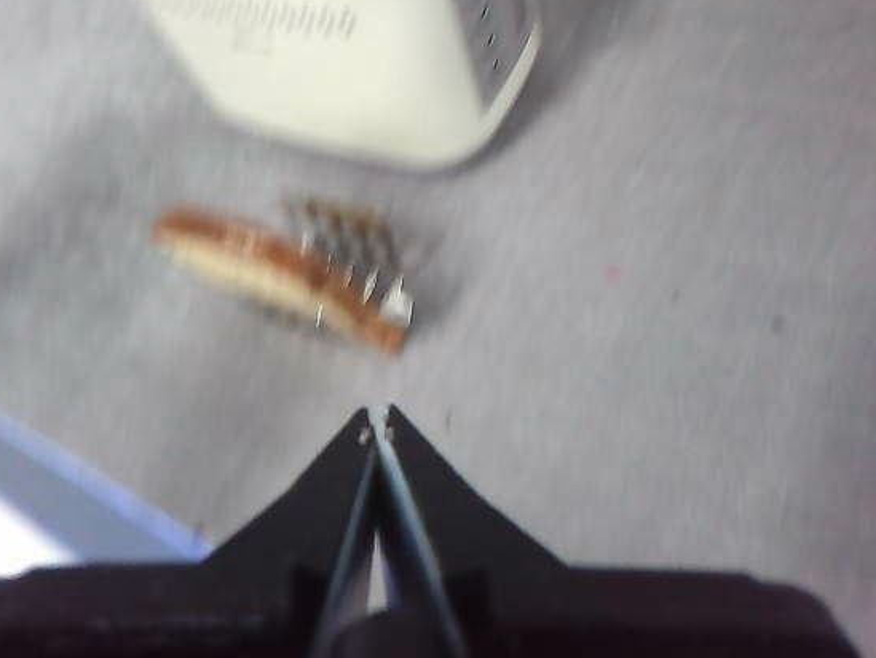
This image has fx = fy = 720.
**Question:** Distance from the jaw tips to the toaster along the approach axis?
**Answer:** About 31.2 centimetres, forward only.

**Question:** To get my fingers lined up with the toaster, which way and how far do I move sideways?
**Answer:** Close to 1.4 centimetres to the left.

